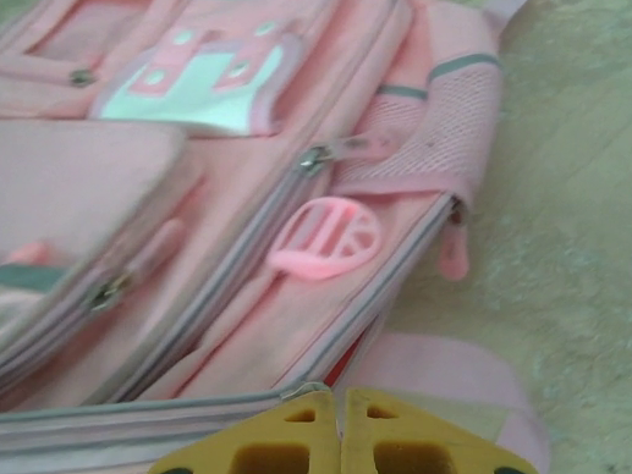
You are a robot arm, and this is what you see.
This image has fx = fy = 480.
**What's the range from the camera to the spot at pixel (x=562, y=178) in millimeters?**
Roughly 262mm

**What's the range from the camera to the spot at pixel (x=569, y=264) in millimeters?**
Roughly 240mm

**What's the range from the camera to the spot at pixel (x=380, y=53) in millimeters?**
Roughly 249mm

**What's the range from the camera to the spot at pixel (x=285, y=119) in millimeters?**
Roughly 223mm

**What's the range from the camera to the spot at pixel (x=467, y=470) in millimeters?**
Roughly 62mm

**What's the range from the camera to the spot at pixel (x=341, y=126) in millimeters?**
Roughly 219mm

**Looking at this photo, what's the depth of the spot at pixel (x=82, y=450) in millimeters?**
Roughly 124mm

**I'm wondering how far the spot at pixel (x=380, y=53) is from the spot at pixel (x=285, y=119). Answer in millimeters.**
Roughly 68mm

